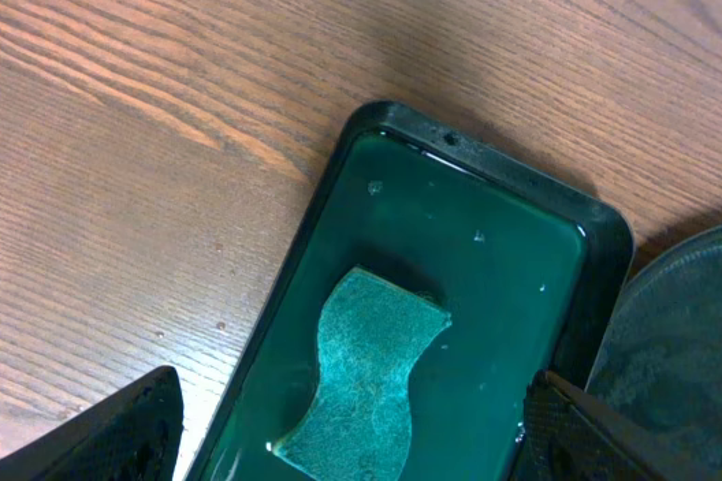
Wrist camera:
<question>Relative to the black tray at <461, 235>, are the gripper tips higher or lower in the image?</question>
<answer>lower</answer>
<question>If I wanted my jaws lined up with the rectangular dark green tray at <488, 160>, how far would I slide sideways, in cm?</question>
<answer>8.2 right</answer>
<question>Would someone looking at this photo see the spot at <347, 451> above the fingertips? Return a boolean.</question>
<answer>false</answer>
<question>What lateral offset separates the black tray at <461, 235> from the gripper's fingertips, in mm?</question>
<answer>70 right</answer>
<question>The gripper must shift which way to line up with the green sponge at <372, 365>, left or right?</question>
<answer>right</answer>
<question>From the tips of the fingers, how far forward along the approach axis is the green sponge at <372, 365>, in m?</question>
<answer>0.121</answer>
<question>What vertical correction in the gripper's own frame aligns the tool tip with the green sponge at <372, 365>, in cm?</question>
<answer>10.3 down</answer>
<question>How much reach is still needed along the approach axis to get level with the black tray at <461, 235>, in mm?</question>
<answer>189</answer>
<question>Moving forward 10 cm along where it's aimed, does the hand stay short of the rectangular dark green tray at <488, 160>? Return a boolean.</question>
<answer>true</answer>
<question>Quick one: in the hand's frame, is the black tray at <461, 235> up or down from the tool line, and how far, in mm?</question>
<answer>55 down</answer>
